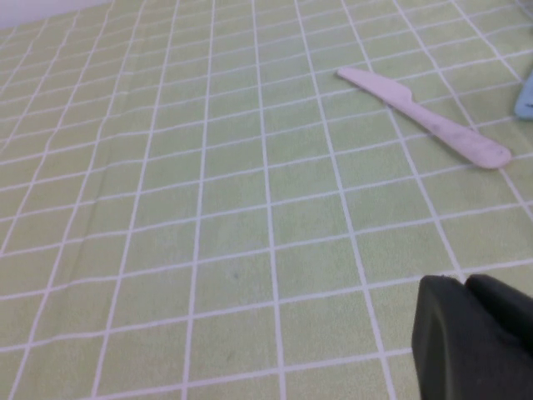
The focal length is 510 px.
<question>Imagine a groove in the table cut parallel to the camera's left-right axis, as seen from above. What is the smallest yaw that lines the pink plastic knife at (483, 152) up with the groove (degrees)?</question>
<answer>65°</answer>
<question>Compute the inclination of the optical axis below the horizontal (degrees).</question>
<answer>41°</answer>
